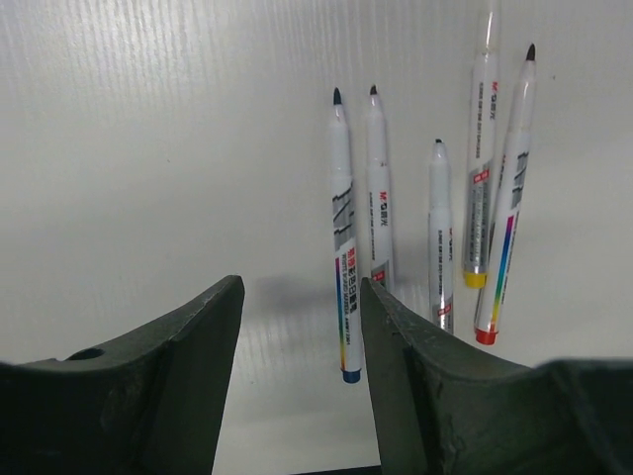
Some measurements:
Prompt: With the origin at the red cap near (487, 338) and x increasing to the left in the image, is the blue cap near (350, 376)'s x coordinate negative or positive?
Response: positive

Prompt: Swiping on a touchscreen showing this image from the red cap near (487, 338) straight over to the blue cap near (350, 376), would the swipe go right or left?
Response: left

